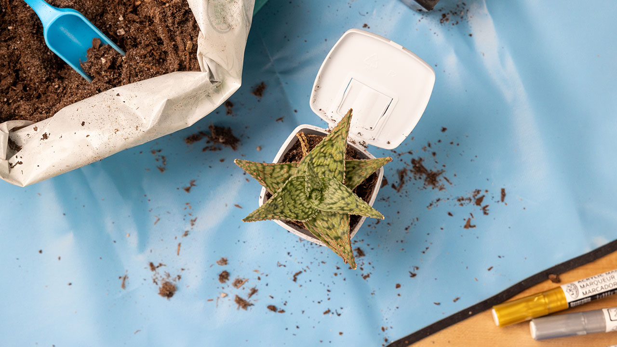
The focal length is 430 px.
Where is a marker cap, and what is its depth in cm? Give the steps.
Pixel: (529, 307)
Endpoints: (493, 317), (565, 297)
Apparent size = √((565 - 493)² + (317 - 297)²) = 75 px
Real size ≈ 5.3 cm
Depth = focal length × real size / apparent size = 430 × 5.3 / 75 = 30.4 cm
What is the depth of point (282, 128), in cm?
32.0
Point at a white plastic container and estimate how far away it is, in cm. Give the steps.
Pixel: (370, 98)
Endpoints: (287, 229), (398, 46)
Apparent size = √((398 - 287)² + (229 - 46)²) = 214 px
Real size ≈ 13.5 cm
Depth = focal length × real size / apparent size = 430 × 13.5 / 214 = 27.1 cm
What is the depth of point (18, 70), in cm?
29.6
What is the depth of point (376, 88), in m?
0.269
